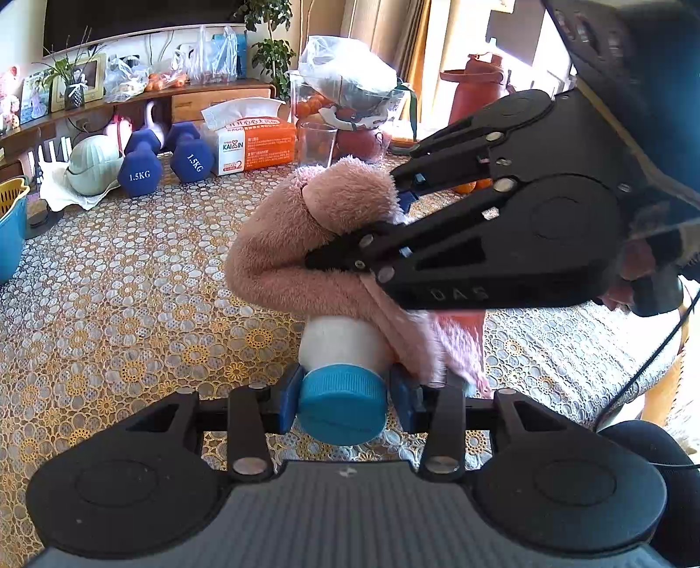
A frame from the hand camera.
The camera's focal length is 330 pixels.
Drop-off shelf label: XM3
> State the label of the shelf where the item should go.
XM3
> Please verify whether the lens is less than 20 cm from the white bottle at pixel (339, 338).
Yes.
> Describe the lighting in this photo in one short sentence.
Bright light comes in from the right, washing out part of the background.
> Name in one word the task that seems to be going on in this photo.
Wiping
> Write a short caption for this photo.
Grippers holding a bottle and pink cloth
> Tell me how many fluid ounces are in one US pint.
There are 16 US fluid ounces in one US pint.
